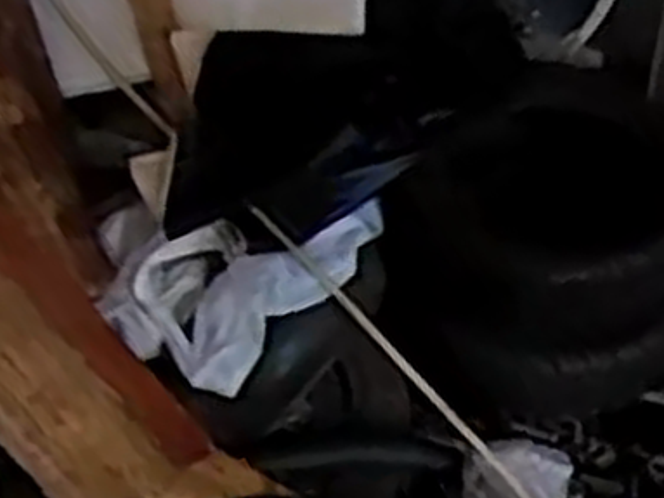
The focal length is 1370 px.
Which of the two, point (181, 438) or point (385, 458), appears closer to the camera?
point (181, 438)

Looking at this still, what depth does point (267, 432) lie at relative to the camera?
1082mm

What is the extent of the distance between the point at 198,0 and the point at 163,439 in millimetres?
391

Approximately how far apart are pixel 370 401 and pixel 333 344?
72mm

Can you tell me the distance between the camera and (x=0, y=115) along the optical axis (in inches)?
41.32

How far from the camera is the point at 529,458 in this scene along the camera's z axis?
1.070 m

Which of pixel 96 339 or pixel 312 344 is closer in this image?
pixel 96 339

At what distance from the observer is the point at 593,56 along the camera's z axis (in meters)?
1.191

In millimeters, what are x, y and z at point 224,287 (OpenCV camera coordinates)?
(-79, 29, 1047)

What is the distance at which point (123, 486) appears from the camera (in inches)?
37.29

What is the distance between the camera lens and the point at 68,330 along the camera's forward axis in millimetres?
943

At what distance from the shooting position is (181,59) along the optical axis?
1062mm

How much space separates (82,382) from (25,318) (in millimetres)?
56

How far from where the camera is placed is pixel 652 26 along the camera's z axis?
117.1 centimetres

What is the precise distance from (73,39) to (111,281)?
0.192m

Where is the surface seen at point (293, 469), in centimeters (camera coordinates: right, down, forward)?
(-2.8, 16.7, 104.5)

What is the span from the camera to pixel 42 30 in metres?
1.078

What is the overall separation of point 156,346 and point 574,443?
37.7 cm

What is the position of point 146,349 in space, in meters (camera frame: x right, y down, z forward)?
(-0.137, 0.075, 1.045)

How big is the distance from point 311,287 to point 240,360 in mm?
77
